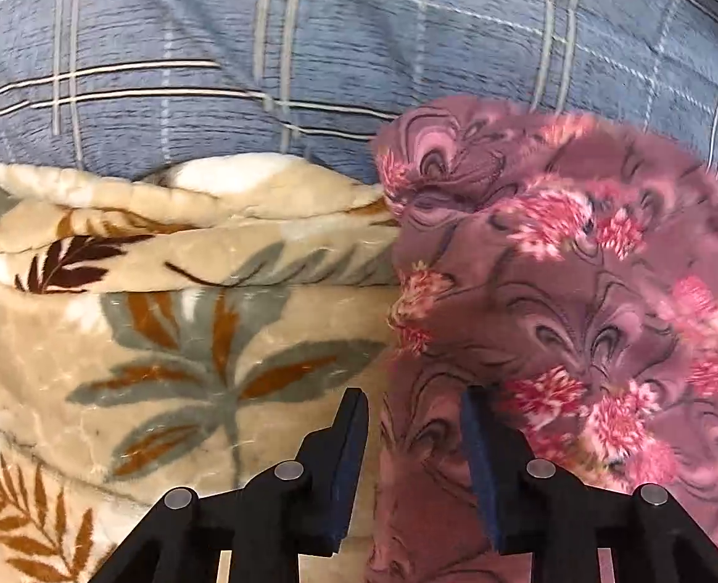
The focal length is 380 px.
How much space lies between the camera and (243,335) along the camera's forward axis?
159mm

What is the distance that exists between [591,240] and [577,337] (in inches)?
1.41

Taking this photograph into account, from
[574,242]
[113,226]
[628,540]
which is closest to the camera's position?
[628,540]

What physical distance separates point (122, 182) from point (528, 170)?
0.189 m

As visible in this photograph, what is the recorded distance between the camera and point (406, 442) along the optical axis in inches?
4.45

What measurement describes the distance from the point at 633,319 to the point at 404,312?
0.079 meters

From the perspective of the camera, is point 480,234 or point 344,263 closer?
point 480,234

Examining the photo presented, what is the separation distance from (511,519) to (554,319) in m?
0.062

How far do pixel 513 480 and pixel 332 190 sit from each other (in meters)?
0.144

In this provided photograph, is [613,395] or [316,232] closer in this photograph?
[613,395]

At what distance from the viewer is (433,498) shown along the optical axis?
0.328 feet

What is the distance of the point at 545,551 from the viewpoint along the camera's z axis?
0.049m

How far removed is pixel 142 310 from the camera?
153 millimetres

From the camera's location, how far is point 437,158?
5.02 inches

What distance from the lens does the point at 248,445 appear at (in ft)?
0.467

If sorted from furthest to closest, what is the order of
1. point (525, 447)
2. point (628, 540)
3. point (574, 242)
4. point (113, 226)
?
point (113, 226), point (574, 242), point (525, 447), point (628, 540)

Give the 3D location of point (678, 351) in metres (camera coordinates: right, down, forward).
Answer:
(0.120, 0.023, 0.106)

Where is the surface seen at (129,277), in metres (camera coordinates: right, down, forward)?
(-0.106, -0.007, 0.151)

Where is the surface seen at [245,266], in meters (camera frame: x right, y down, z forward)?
(-0.050, -0.011, 0.162)

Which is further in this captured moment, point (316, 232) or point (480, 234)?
point (316, 232)

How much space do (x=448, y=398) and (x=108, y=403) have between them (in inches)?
5.56

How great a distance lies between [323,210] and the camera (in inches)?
6.86

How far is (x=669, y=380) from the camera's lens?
10.5 cm
